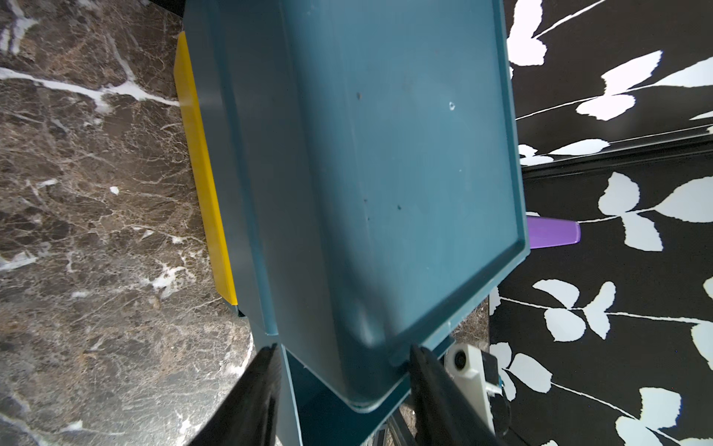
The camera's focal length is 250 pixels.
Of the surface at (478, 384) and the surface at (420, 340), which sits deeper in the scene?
surface at (478, 384)
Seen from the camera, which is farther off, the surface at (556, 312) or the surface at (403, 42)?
surface at (556, 312)
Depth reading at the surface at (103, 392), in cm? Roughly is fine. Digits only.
20
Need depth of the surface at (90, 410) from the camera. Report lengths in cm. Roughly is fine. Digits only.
20
